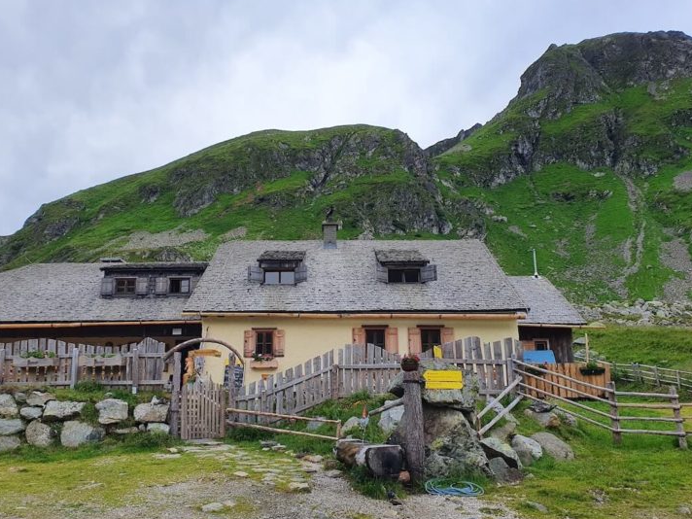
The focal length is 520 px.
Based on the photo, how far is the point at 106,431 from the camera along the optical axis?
535 inches

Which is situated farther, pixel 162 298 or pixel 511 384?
pixel 162 298

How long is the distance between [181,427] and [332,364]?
4.50 meters

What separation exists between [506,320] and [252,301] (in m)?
11.0

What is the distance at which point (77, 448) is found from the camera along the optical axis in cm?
1299

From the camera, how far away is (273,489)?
931cm

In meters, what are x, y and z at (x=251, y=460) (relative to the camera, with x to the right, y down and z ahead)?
(-2.12, 4.46, 11.65)

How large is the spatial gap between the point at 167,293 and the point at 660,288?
67.3 m

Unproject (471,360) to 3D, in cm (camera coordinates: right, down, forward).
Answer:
(361, 290, 1546)

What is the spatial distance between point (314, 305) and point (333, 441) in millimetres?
10331

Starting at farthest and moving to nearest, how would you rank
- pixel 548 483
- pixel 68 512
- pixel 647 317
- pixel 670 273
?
1. pixel 670 273
2. pixel 647 317
3. pixel 548 483
4. pixel 68 512

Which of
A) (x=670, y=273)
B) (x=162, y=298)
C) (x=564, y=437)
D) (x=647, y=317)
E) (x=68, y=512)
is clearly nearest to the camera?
(x=68, y=512)

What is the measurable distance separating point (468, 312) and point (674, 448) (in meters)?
10.6

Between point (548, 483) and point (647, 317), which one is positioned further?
point (647, 317)

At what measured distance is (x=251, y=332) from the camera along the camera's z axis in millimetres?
22242

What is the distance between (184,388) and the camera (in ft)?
46.3

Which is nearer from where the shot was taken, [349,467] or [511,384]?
[349,467]

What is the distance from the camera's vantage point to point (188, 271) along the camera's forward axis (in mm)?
27404

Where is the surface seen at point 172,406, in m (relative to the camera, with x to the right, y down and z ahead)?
(-4.71, 3.99, 14.00)

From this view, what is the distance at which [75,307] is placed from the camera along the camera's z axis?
24.7m

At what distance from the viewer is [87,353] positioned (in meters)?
15.7

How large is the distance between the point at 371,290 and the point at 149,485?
1558 centimetres

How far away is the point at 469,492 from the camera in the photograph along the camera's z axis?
30.4 feet
